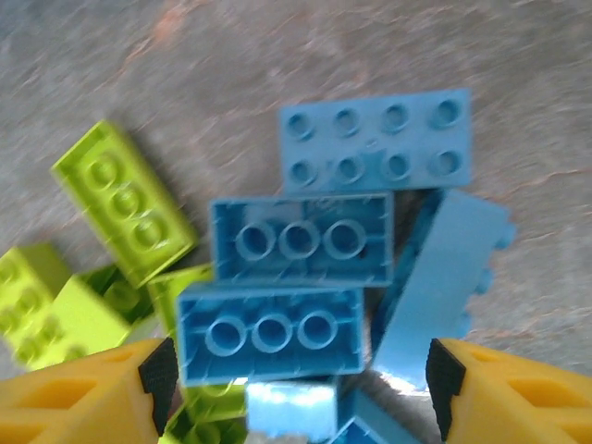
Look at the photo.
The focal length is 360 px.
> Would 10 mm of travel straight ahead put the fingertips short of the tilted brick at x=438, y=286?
Yes.
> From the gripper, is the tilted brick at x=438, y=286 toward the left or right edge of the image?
right
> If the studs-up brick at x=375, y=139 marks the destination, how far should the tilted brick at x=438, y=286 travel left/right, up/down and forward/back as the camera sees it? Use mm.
left 18, up 48 and forward 10
